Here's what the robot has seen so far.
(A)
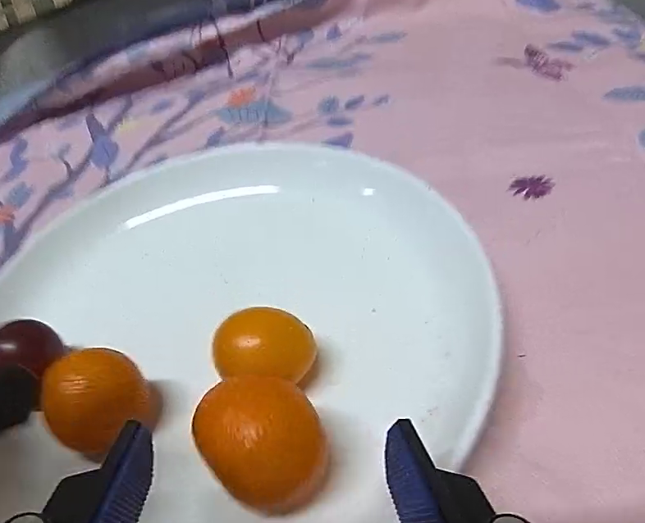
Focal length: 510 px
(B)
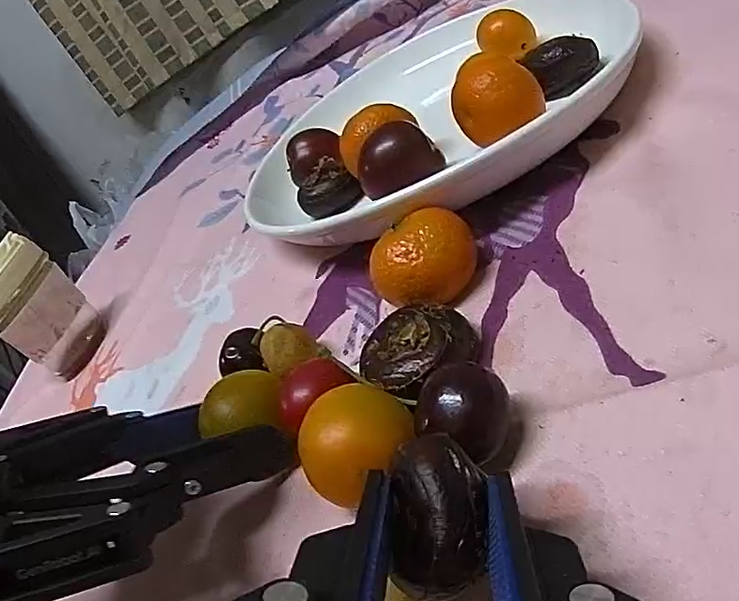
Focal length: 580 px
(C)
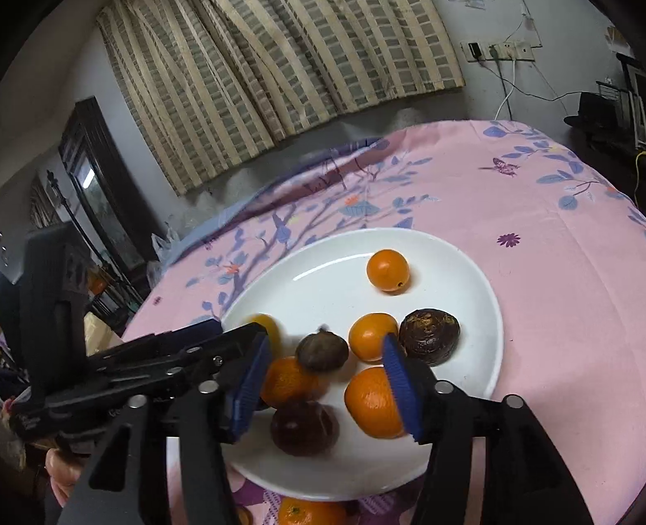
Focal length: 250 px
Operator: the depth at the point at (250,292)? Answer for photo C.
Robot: about 280 millimeters
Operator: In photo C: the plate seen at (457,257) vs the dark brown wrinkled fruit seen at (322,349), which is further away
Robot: the plate
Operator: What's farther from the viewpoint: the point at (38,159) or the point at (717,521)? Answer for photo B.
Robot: the point at (38,159)
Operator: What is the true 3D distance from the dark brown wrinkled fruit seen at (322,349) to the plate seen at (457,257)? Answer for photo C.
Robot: about 134 millimeters
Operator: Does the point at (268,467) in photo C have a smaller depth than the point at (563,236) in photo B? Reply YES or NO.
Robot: YES
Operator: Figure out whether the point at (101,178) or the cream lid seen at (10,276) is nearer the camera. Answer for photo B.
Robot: the cream lid seen at (10,276)
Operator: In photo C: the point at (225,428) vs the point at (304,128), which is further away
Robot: the point at (304,128)
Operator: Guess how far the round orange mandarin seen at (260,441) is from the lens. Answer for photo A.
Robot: about 139 millimeters
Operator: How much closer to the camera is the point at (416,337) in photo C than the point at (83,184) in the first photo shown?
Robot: 216 millimeters
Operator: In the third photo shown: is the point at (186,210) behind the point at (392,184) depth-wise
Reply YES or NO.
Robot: YES
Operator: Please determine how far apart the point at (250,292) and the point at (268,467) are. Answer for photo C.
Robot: about 191 millimeters
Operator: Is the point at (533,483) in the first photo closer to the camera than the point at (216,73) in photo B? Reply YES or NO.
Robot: YES
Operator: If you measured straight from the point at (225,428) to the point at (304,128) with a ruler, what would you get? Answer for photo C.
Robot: about 995 millimeters
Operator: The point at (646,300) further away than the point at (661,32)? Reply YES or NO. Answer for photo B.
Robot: NO
